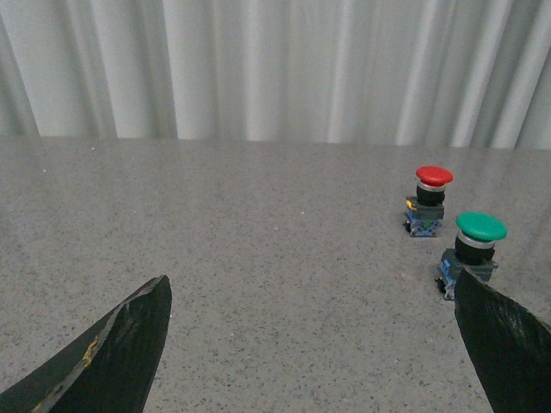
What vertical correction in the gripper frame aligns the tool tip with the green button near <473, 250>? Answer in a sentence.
The up/down offset of the green button near <473, 250> from the tool axis, in the gripper frame, is 0.101 m down.

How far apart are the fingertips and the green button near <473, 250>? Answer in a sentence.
The distance separating the green button near <473, 250> from the fingertips is 0.240 m.

